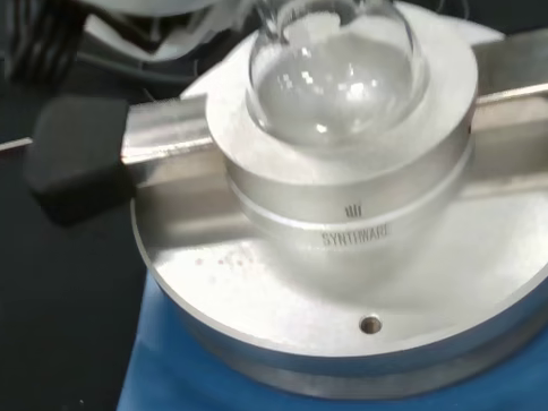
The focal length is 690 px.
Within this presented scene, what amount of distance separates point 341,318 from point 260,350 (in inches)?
0.92

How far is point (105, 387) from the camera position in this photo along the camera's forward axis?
0.293 m

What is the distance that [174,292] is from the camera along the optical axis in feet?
0.658

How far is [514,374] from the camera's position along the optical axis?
203 mm

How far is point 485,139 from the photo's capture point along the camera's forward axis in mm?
206

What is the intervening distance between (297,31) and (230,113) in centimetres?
3.2

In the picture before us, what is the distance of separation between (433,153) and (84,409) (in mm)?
188

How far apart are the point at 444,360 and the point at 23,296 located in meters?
0.221

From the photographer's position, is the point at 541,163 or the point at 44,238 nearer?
the point at 541,163

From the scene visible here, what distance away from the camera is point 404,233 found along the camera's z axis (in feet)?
0.648

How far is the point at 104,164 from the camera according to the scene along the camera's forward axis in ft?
0.672

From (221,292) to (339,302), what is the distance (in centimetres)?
3.4

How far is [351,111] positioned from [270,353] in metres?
0.069

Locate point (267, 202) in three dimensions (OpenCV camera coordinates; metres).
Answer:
(-0.002, -0.001, 0.196)

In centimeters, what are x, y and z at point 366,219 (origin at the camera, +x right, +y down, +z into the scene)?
(2.6, 0.4, 19.2)

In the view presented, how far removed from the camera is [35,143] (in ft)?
0.699

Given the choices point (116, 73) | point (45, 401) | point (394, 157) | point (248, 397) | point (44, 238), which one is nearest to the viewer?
point (394, 157)

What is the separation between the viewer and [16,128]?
415mm

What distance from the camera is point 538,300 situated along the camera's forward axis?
189 mm

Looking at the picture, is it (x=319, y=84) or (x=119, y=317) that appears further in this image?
(x=119, y=317)

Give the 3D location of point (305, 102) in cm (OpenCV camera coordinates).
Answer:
(0.8, -2.8, 19.0)

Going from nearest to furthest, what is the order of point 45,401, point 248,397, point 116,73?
1. point 248,397
2. point 45,401
3. point 116,73
